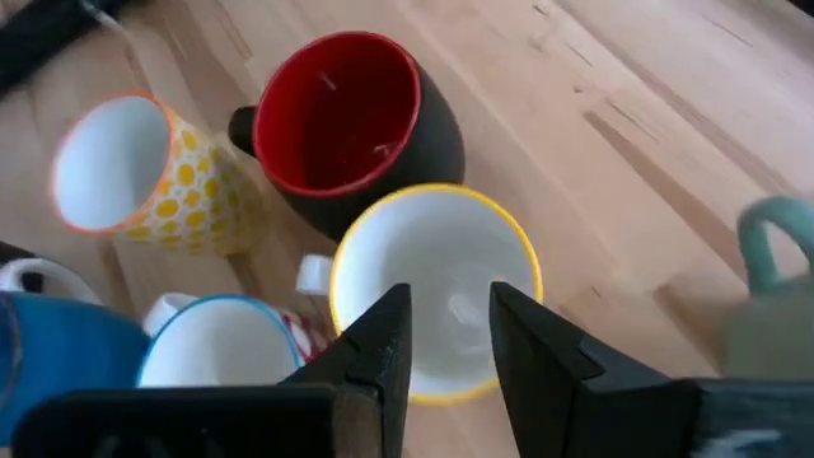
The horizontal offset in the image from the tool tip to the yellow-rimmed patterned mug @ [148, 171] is 17.7 cm to the left.
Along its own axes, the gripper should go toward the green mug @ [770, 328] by 13.3 cm to the right and 4.1 cm down.
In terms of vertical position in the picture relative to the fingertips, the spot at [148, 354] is further down.
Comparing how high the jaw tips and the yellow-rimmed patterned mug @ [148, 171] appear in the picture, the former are lower.
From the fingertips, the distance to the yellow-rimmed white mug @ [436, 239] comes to 9.4 cm.
